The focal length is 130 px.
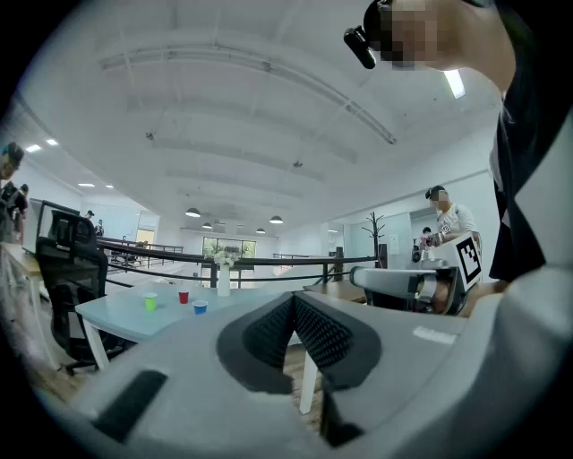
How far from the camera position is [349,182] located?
3.880 metres

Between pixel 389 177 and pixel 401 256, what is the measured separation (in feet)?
8.708

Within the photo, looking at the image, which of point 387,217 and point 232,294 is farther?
point 387,217

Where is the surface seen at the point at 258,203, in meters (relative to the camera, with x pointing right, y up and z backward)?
(-1.522, 1.099, -6.241)

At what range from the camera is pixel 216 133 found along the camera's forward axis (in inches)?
104.39

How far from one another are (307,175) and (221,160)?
9.108 feet

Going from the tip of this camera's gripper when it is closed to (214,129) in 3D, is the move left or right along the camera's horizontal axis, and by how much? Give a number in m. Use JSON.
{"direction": "left", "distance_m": 1.802}

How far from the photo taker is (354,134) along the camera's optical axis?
2.582 metres

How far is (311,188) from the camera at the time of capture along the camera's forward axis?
5.284 m

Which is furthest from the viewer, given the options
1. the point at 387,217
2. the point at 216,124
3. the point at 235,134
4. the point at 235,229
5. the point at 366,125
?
the point at 235,229

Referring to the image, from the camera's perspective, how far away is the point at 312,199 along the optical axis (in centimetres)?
577.3

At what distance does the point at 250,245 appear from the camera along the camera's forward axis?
6649mm

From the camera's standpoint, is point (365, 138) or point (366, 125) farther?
point (365, 138)

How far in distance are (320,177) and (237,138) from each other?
287.9cm

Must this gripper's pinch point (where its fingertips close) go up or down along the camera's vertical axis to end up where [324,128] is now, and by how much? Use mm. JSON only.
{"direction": "up", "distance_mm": 2125}

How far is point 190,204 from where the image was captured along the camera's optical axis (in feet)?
18.853

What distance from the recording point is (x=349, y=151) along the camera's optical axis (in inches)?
124.24

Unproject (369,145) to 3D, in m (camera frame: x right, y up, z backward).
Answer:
(1.968, 2.042, -2.812)

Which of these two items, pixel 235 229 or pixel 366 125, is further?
pixel 235 229

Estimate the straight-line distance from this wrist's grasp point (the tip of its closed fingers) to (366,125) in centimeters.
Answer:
307.3

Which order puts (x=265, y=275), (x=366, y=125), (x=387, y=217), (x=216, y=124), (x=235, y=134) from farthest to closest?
(x=265, y=275) > (x=387, y=217) > (x=235, y=134) > (x=216, y=124) > (x=366, y=125)

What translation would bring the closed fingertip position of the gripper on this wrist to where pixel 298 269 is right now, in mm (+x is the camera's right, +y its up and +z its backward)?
(198, -1032, -3274)

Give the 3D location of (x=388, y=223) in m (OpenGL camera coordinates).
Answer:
(3.431, 0.123, -4.173)

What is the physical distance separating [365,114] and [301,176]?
9.459 ft

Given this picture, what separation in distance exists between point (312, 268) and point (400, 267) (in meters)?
2.969

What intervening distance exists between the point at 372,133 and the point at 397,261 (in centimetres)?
388.2

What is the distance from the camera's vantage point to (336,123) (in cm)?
236.0
